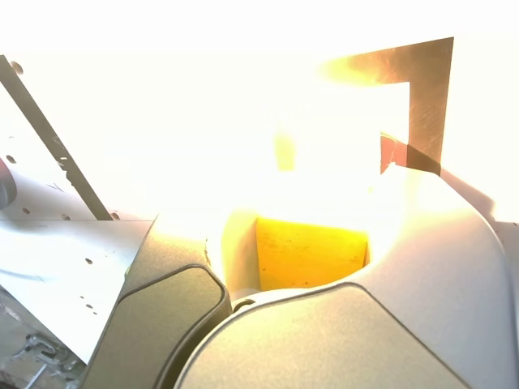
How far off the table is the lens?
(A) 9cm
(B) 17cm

(B)

